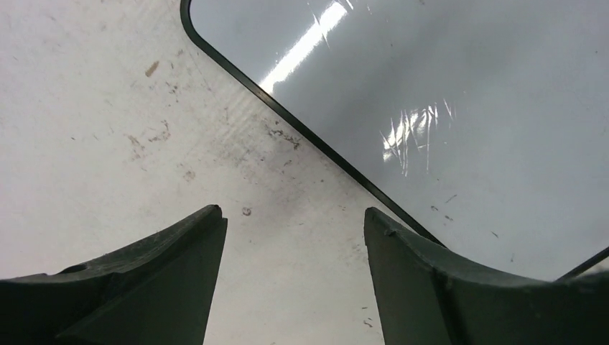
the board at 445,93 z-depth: 18 cm.
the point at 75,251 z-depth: 25 cm.
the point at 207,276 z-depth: 12 cm.
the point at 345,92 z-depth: 18 cm.
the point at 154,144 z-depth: 21 cm.
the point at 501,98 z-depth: 18 cm.
